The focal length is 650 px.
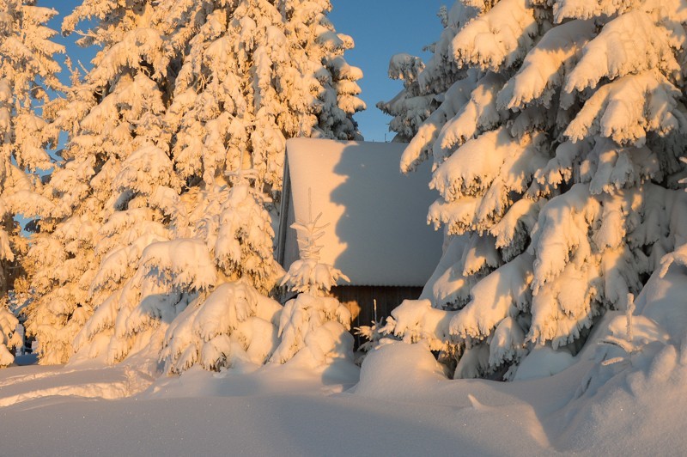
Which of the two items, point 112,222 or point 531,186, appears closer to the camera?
point 531,186

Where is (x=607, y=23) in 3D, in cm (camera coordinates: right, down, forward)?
(372, -288, 918)

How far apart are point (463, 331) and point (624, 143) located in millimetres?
3429

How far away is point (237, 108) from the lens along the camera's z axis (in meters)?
24.4

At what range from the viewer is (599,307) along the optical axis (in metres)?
9.10

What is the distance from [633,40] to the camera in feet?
28.8

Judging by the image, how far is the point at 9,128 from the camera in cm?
2686

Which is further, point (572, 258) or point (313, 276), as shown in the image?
point (313, 276)

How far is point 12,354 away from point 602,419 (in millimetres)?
24429

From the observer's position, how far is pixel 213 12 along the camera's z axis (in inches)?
1021

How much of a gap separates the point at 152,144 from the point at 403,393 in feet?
61.7

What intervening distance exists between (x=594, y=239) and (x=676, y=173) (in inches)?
69.7

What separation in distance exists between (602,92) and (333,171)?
9.42 meters

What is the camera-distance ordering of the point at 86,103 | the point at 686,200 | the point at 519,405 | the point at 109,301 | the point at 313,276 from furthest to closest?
the point at 86,103, the point at 109,301, the point at 313,276, the point at 686,200, the point at 519,405

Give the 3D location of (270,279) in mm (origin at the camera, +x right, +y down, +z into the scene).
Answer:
(-1726, 1215, 15508)

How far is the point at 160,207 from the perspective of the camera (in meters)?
23.7

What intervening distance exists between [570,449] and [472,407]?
1.41m

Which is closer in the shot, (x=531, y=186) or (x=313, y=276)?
(x=531, y=186)

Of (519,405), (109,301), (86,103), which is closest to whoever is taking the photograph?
(519,405)

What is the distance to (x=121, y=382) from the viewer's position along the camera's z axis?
14.5 metres

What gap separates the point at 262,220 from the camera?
14633 mm

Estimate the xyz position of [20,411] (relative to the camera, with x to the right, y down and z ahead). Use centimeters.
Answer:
(-449, 254, 906)

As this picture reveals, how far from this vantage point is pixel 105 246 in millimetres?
24109
